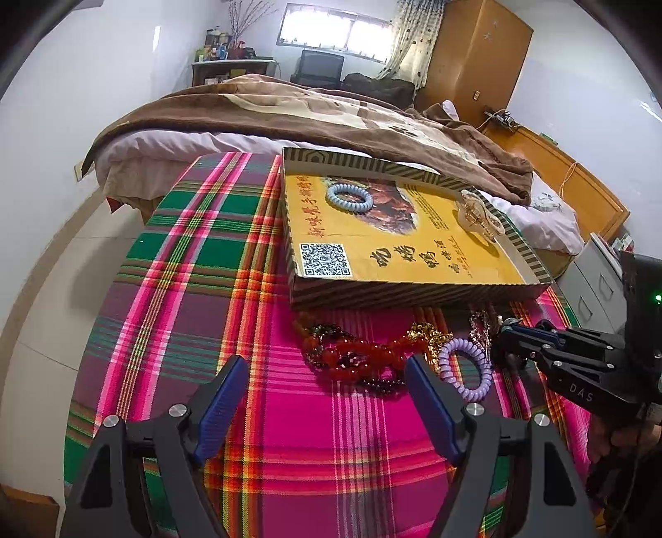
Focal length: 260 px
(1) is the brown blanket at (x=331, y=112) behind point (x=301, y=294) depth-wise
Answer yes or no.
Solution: Yes.
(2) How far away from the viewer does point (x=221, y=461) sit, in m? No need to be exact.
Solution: Close to 0.10 meters.
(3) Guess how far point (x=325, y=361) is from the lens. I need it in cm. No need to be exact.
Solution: The camera is 15 centimeters from point (x=325, y=361).
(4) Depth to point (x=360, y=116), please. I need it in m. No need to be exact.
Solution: The camera is 0.94 meters from point (x=360, y=116).
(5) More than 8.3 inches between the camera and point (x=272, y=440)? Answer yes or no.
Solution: No.
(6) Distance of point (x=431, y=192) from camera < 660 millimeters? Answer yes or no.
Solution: Yes.
